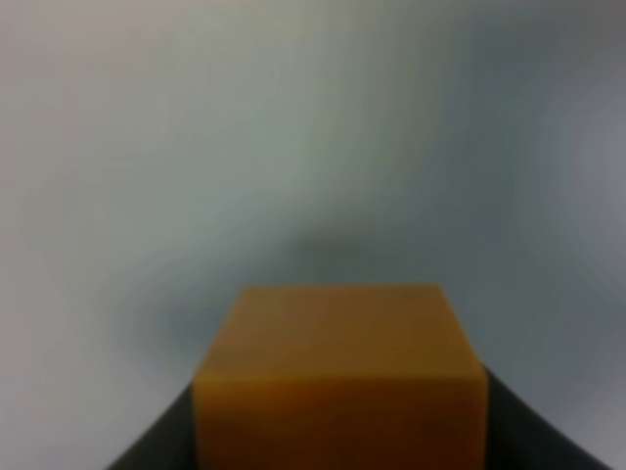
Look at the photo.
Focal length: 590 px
Prompt: Report the point-to-point distance between the spot at <437, 195> and the spot at <496, 326>. Use inches. Just the number.
Response: 1.8

Prompt: What's the camera's distance to the spot at <447, 245>? Use inches. Just the number.
Response: 6.0

Prompt: How far from the camera would you say the spot at <437, 195> is? Use inches. Just the number.
Response: 5.8

Prompt: distance from camera to the spot at <264, 222>? Use inches. Just the number.
Response: 5.8

Prompt: How distant is the spot at <472, 101> from the spot at <264, 222>? Use inches. Just the number.
Response: 2.2

Prompt: In this picture, how far from the camera is the spot at <374, 205>? Use inches. Just the number.
Response: 5.8

